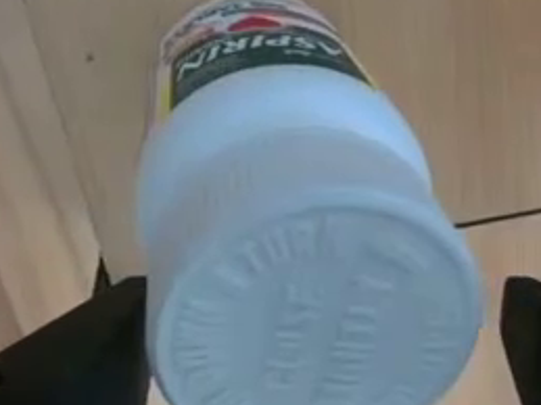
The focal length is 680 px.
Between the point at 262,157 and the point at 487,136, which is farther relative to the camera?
the point at 487,136

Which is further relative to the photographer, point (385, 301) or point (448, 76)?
point (448, 76)

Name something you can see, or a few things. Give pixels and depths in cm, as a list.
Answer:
- white-capped aspirin bottle (278, 203): 7.7 cm

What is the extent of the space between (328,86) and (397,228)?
0.103 ft

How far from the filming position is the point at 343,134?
92 millimetres

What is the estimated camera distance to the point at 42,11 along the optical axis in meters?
0.155

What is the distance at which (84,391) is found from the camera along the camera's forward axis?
77mm

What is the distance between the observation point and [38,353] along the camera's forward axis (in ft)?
0.254

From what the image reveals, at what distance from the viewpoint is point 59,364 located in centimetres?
7.5

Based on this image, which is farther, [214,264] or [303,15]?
[303,15]

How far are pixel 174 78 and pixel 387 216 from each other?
0.058 metres

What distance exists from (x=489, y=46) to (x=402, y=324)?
0.110 meters

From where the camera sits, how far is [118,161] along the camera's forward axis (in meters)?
0.175

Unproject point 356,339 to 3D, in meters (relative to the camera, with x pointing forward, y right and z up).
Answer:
(0.085, 0.011, -0.017)

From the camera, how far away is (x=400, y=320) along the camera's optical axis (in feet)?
0.278

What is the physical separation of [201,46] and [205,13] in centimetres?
2.3

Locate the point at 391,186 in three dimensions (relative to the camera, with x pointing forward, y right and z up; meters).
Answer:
(0.081, 0.015, 0.002)

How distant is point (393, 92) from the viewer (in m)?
0.175
